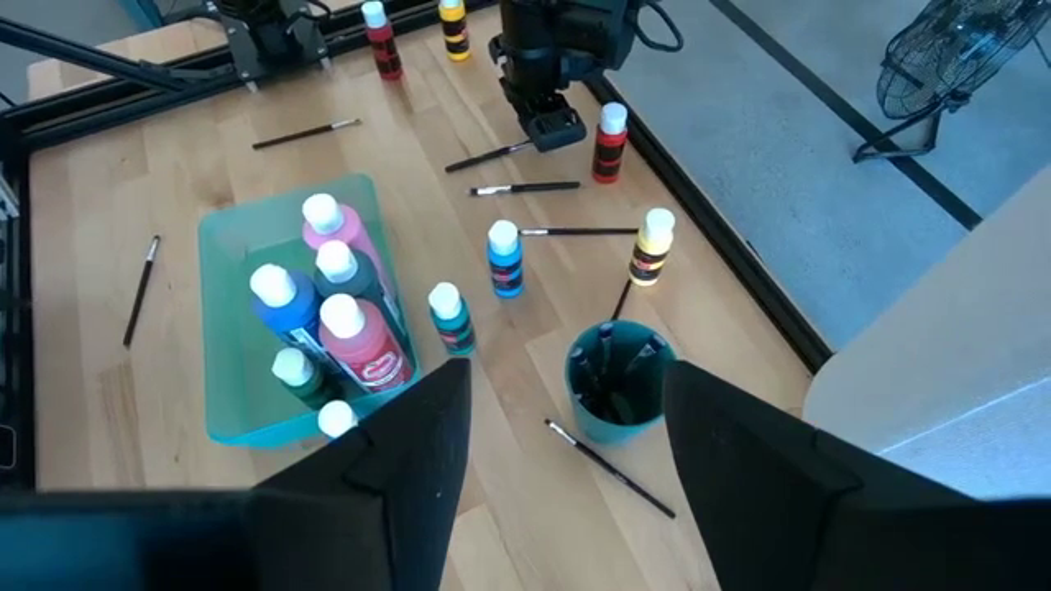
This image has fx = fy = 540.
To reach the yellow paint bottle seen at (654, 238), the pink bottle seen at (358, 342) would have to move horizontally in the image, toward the right.
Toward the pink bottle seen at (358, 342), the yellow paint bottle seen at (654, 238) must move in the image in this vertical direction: down.
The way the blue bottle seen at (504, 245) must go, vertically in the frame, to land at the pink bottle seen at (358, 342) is down.
